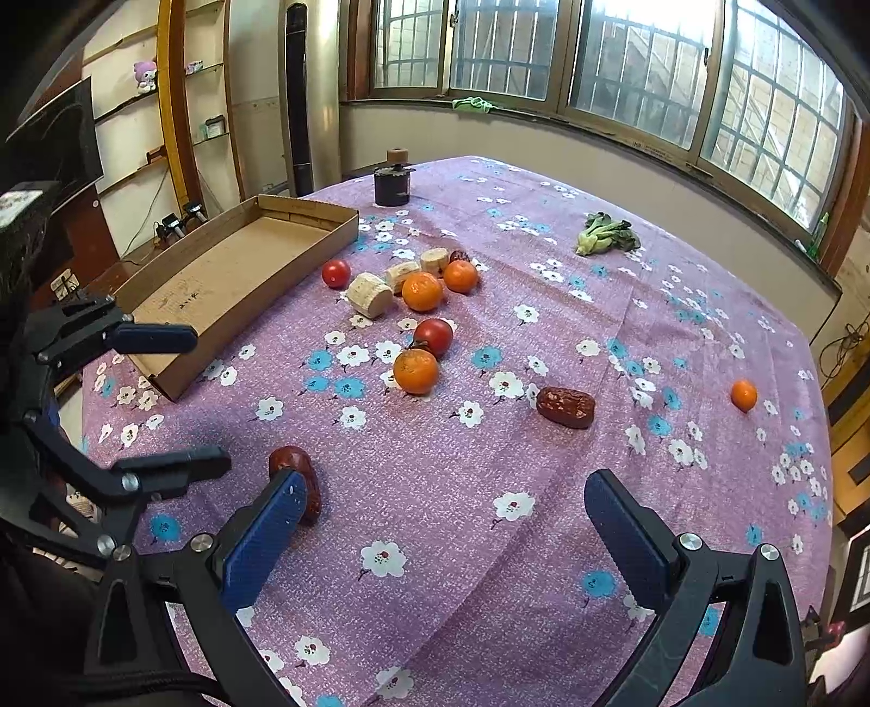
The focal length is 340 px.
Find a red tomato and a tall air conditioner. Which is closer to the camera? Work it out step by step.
Red tomato: pixel (433, 332), depth ~ 25.2 cm
Tall air conditioner: pixel (306, 123), depth ~ 139.1 cm
Compare the depths: 25.2 < 139.1
Closer: red tomato
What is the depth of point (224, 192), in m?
1.557
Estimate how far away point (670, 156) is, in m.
0.858
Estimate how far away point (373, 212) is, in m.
0.454
